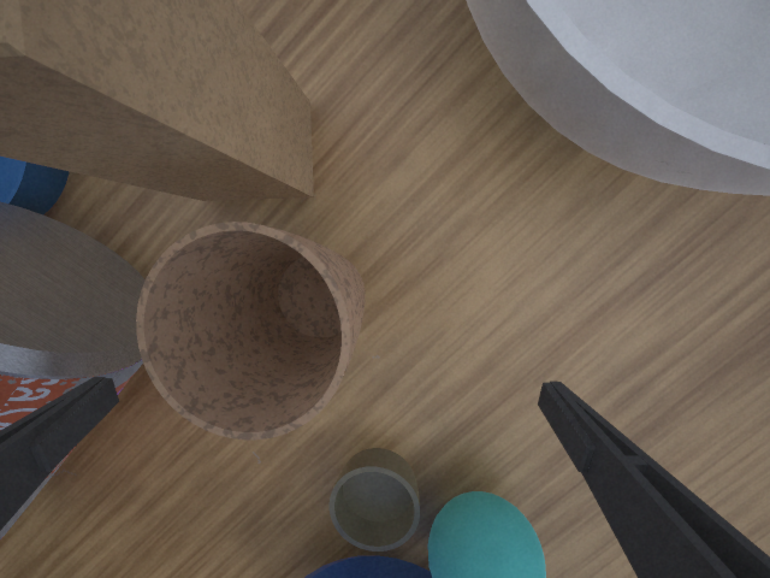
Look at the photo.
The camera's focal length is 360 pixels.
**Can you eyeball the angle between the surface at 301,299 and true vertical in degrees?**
90°

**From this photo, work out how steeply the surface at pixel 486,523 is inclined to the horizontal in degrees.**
69°

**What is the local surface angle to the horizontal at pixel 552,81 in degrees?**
87°

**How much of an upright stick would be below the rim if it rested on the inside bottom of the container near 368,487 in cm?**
1.1 cm

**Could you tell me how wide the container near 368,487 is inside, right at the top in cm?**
2.9 cm

